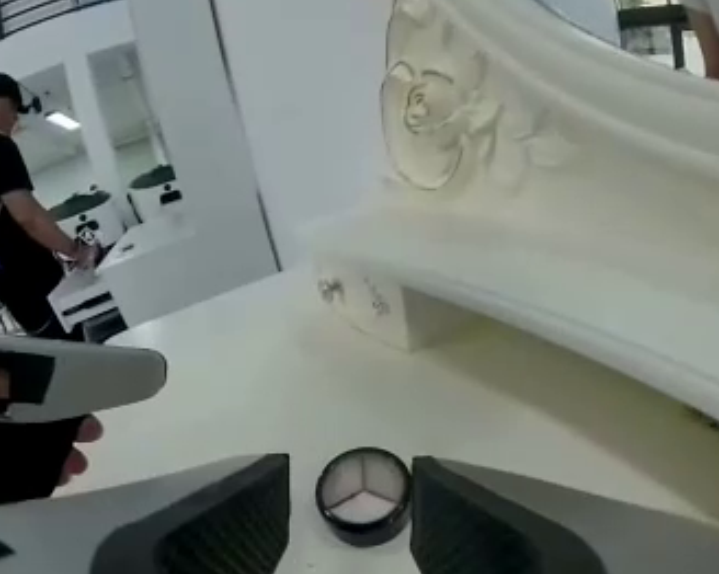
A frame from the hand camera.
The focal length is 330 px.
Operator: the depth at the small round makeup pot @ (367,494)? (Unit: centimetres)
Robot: around 14.7 centimetres
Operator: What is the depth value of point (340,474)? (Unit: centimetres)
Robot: around 15.9 centimetres
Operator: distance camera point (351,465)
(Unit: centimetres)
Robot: around 16.3 centimetres
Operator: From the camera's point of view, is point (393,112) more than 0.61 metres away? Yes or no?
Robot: no
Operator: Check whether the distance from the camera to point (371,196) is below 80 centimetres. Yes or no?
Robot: yes
